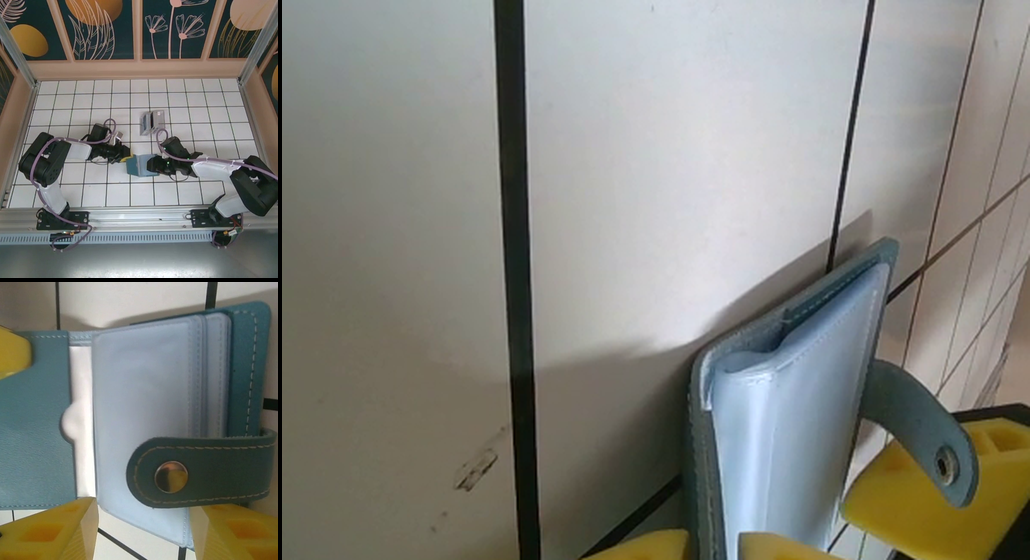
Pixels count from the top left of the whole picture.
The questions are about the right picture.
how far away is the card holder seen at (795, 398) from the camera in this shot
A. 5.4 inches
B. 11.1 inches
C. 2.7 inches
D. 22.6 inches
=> A
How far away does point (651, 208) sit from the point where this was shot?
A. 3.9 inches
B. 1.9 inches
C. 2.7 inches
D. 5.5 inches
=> A
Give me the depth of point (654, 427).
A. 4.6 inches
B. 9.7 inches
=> A
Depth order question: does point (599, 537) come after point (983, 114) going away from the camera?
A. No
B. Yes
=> A
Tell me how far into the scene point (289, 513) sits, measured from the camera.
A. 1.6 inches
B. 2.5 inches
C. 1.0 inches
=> B
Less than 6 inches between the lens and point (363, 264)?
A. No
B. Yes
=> B
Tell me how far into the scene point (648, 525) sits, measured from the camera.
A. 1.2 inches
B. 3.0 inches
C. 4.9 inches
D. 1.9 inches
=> C
